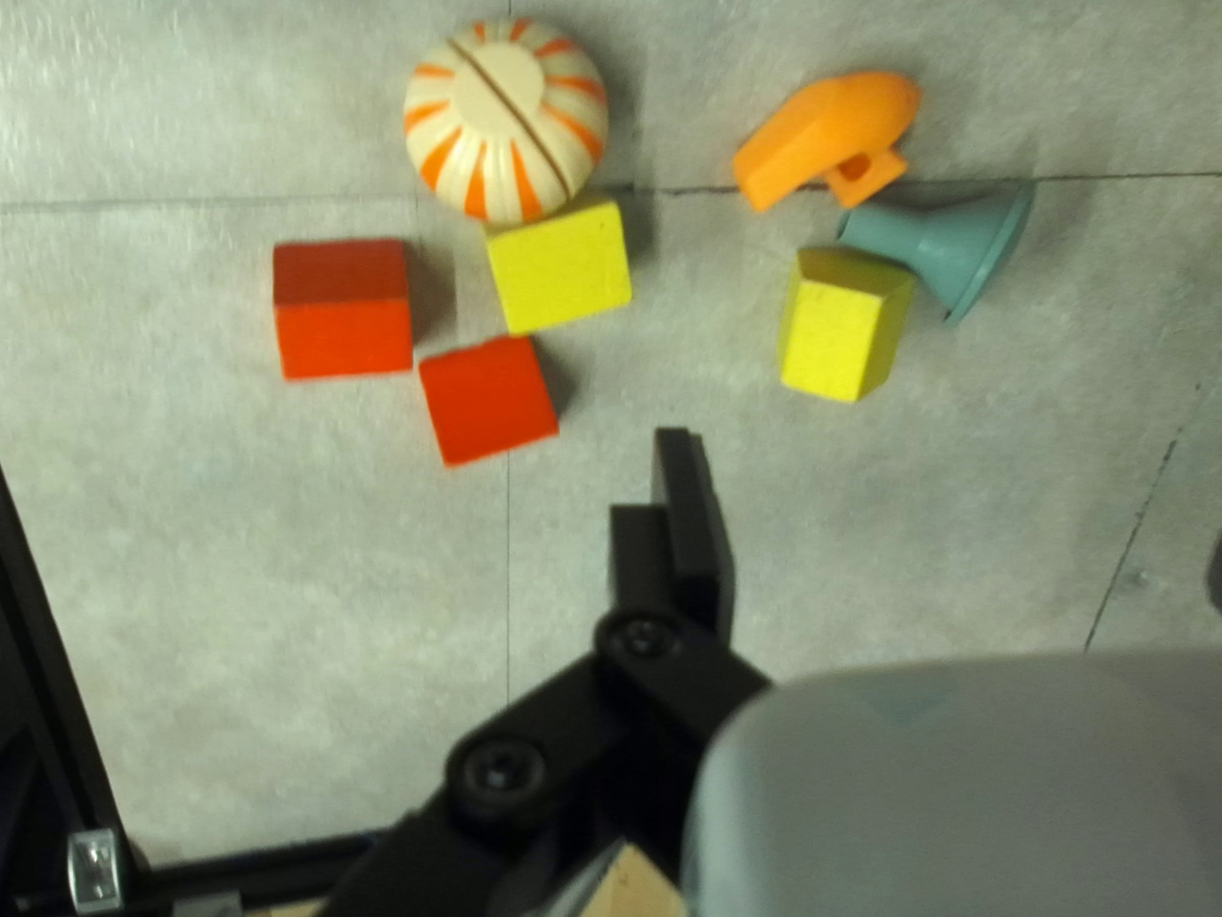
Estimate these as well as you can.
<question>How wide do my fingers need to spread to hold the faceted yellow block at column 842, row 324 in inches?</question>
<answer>About 1.6 inches.</answer>
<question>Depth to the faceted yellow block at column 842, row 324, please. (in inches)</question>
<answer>About 12.4 inches.</answer>
